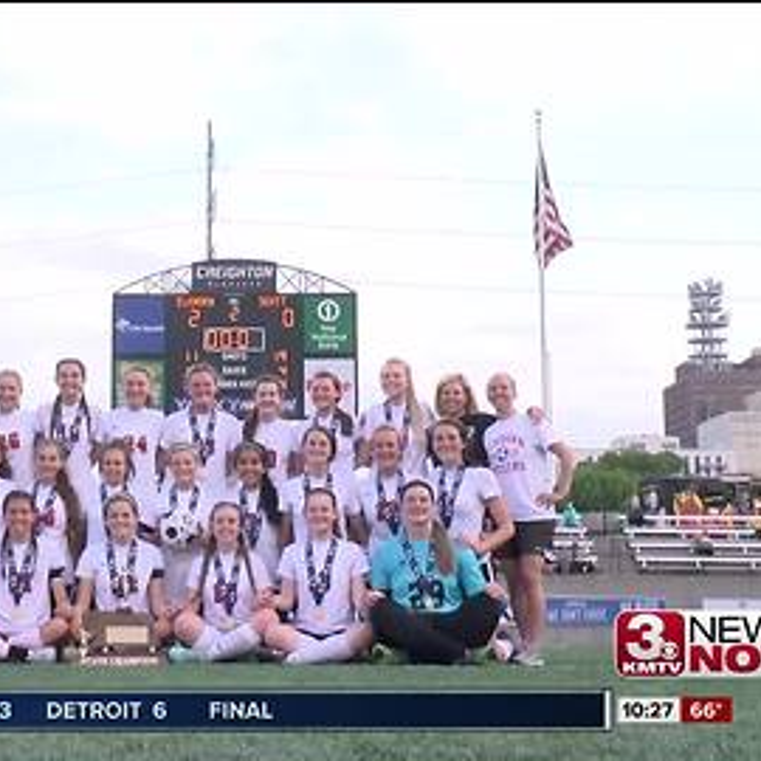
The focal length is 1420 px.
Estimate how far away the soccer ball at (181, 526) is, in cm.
853.9
